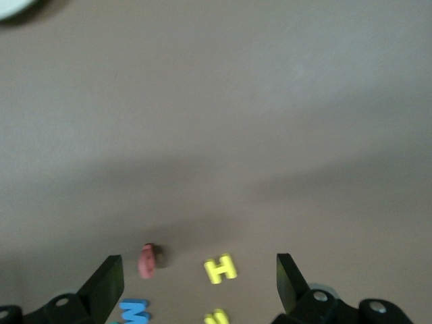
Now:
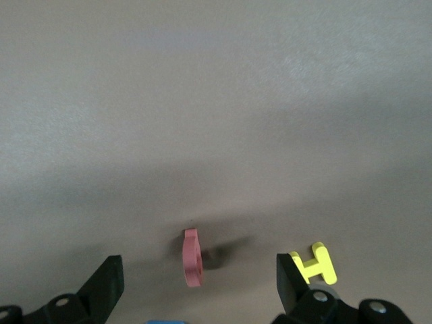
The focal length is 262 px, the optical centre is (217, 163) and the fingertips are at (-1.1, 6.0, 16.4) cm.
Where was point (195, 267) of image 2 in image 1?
[147, 268]
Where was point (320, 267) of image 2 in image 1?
[225, 268]
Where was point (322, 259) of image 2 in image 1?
[227, 263]
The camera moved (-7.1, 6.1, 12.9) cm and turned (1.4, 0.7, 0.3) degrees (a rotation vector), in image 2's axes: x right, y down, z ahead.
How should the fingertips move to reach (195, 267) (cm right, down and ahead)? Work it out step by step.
Match in image 1: (147, 268)
Lens distortion: small
With the camera's turn undone = (147, 268) rotated by (-1.4, -0.7, -0.3) degrees = (143, 276)
Disparity in x = 143 − 195 = -52 px
Pixels from centre = 143 − 217 = -74 px
Depth = (focal length × move right − pixels from centre × move ahead) ÷ disparity = (262 × (-7.1) − (-74) × 12.9) ÷ (-52) = (-1860.2 − (-954.6)) ÷ (-52) = -905.6 ÷ (-52) = 17.4 cm
Right of the camera = (x − centre x) × depth ÷ focal length = (195 − 217) × 17.4 ÷ 262 = -1.5 cm
Down from the camera = (y − centre y) × depth ÷ focal length = (267 − 163) × 17.4 ÷ 262 = 6.9 cm
Offset = (right, down, depth) − fingertips = (-1.5, 6.9, 17.4) − (-1.1, 6.0, 16.4) = (-0.4, 0.9, 1.0) cm
Between the fingers? maybe
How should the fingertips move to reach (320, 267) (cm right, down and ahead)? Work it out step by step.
Match in image 1: (225, 268)
Lens distortion: small
With the camera's turn undone = (225, 268) rotated by (-1.4, -0.7, -0.3) degrees = (222, 275)
Disparity in x = 222 − 320 = -98 px
Pixels from centre = 222 − 217 = 5 px
Depth = (focal length × move right − pixels from centre × move ahead) ÷ disparity = (262 × (-7.1) − 5 × 12.9) ÷ (-98) = (-1860.2 − 64.5) ÷ (-98) = -1924.7 ÷ (-98) = 19.6 cm
Right of the camera ≈ 7.8 cm
Down from the camera ≈ 7.9 cm
Offset = (right, down, depth) − fingertips = (7.8, 7.9, 19.6) − (-1.1, 6.0, 16.4) = (8.9, 1.9, 3.2) cm
Between the fingers? no
